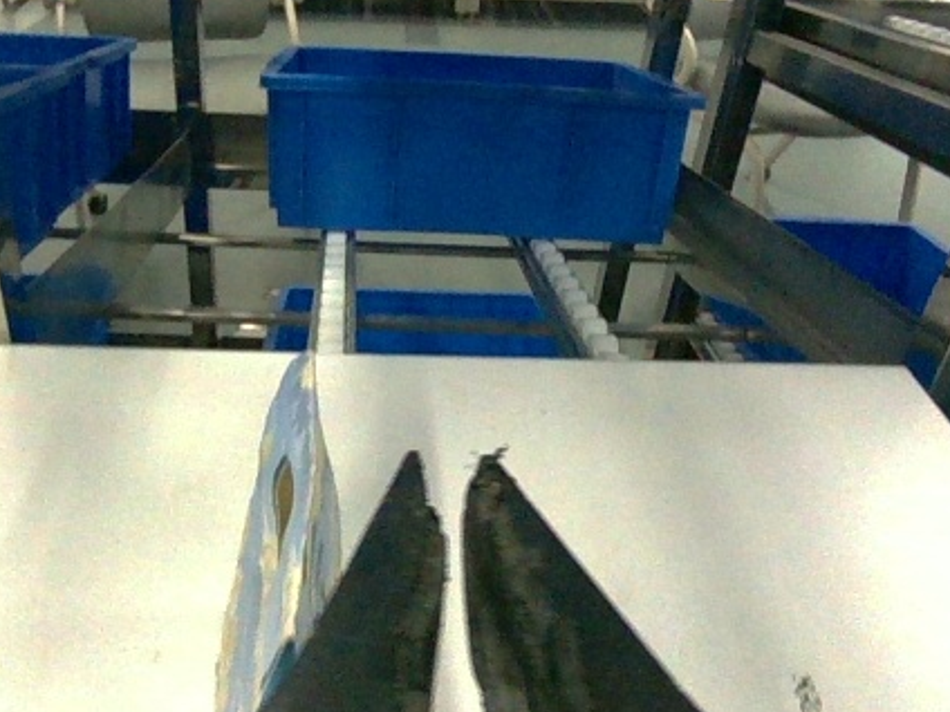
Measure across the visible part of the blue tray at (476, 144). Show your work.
Real size ≈ 42.6 cm
Endpoints: (269, 135), (679, 154)
Size in the image = √((679 - 269)² + (154 - 135)²) = 410 px
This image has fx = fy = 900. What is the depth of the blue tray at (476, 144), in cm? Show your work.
Distance from the camera = focal length · real size / size in the image = 900 · 42.6 / 410 = 93.5 cm
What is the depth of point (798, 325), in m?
0.819
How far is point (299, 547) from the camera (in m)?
0.266
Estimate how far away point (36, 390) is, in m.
0.546
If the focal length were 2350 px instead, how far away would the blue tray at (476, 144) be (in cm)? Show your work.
Distance from the camera = focal length · real size / size in the image = 2350 · 42.6 / 410 = 244.2 cm
